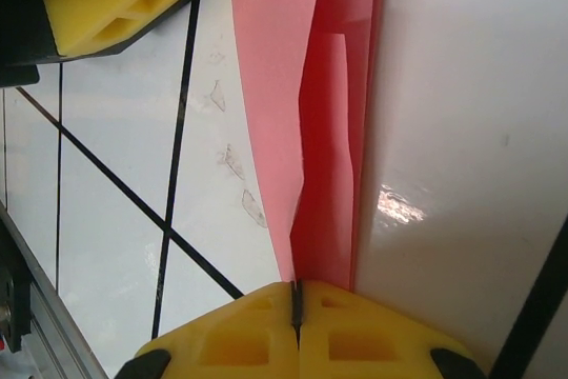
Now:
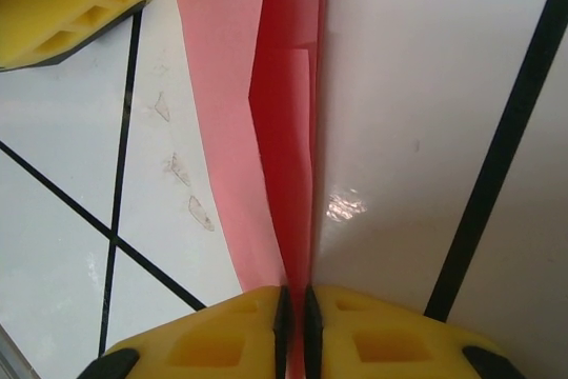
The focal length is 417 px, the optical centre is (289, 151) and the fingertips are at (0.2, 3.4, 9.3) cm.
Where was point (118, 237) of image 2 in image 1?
[171, 229]
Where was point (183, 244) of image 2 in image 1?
[235, 239]
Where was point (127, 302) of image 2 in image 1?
[179, 293]
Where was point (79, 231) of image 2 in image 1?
[138, 221]
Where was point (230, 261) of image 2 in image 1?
[275, 259]
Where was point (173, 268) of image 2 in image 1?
[223, 263]
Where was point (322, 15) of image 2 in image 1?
out of view
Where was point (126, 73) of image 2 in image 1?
[183, 63]
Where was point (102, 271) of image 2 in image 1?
[157, 261]
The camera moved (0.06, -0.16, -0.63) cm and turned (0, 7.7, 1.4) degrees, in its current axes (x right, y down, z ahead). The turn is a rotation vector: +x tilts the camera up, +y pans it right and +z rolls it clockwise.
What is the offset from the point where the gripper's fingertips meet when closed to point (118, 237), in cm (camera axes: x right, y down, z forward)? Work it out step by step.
Match in image 1: (171, 229)
Lens distortion: small
With the camera's turn undone = (171, 229) rotated by (0, -7.7, -1.4) degrees = (110, 237)
Parallax in x = 110 - 118 = -8 px, too small to triangulate
Depth ≈ 13.7 cm
Right of the camera = (x - centre x) × depth / focal length = (118 - 289) × 13.7 / 417 = -5.6 cm
Down from the camera = (y - centre y) × depth / focal length = (237 - 151) × 13.7 / 417 = 2.8 cm
Offset = (right, down, depth) - fingertips = (-5.6, 2.8, 13.7) - (0.2, 3.4, 9.3) = (-5.8, -0.6, 4.4) cm
If I closed now, would that point be between the fingertips? no
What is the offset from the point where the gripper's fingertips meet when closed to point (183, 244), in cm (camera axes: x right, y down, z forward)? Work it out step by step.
Match in image 1: (235, 239)
Lens distortion: small
With the camera's turn undone = (235, 239) rotated by (0, -7.7, -1.4) degrees = (179, 243)
Parallax in x = 179 - 183 = -4 px, too small to triangulate
Depth ≈ 11.8 cm
Right of the camera = (x - centre x) × depth / focal length = (183 - 289) × 11.8 / 417 = -3.0 cm
Down from the camera = (y - centre y) × depth / focal length = (244 - 151) × 11.8 / 417 = 2.6 cm
Offset = (right, down, depth) - fingertips = (-3.0, 2.6, 11.8) - (0.2, 3.4, 9.3) = (-3.2, -0.8, 2.5) cm
If I closed now, would that point be between the fingertips? no
